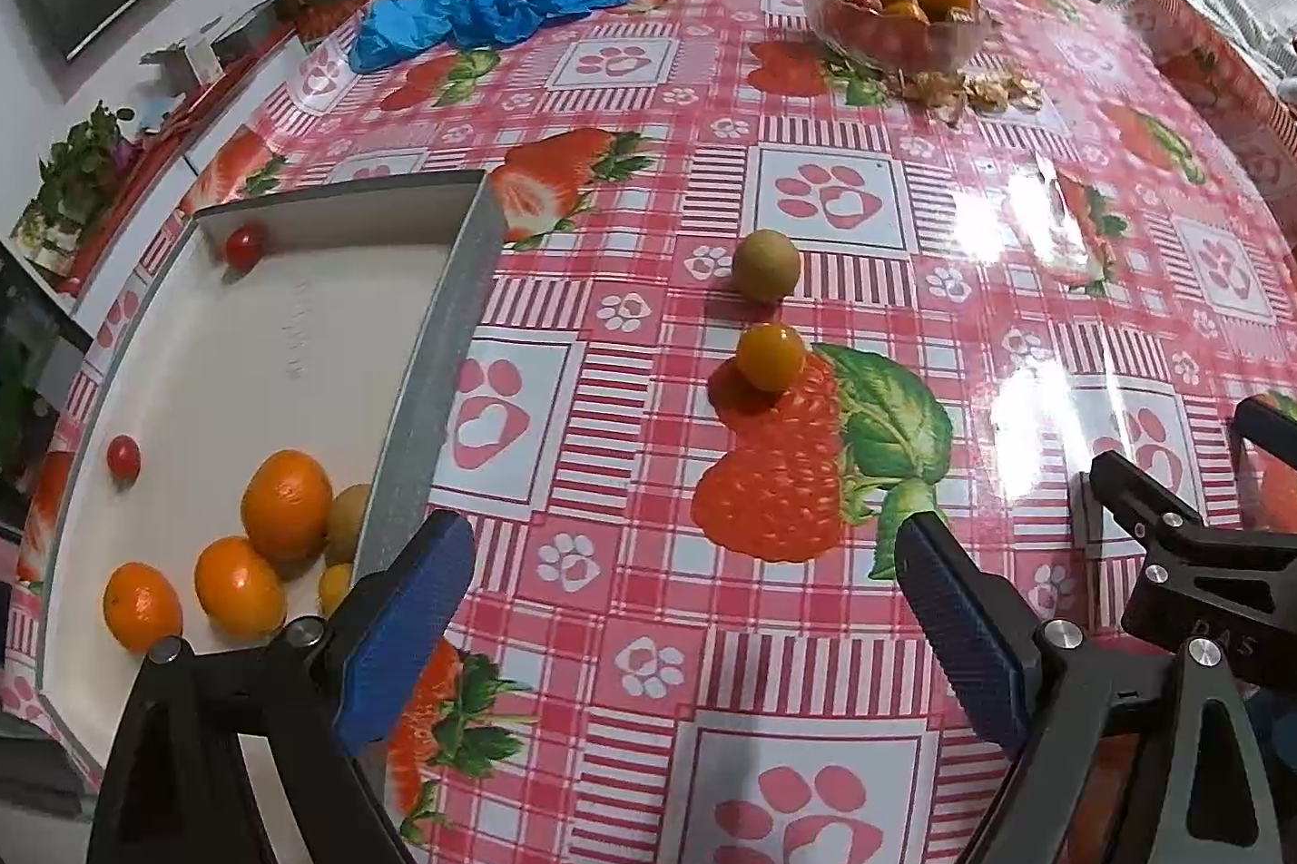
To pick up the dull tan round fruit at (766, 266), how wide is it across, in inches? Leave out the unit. 1.0
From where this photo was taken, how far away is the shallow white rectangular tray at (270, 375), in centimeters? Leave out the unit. 20.4
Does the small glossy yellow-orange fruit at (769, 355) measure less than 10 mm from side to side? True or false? False.
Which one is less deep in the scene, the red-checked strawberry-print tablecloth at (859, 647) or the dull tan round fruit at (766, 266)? red-checked strawberry-print tablecloth
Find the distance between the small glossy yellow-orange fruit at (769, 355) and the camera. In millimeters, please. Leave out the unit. 178
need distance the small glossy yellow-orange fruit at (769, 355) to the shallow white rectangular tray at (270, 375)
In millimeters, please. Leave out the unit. 217
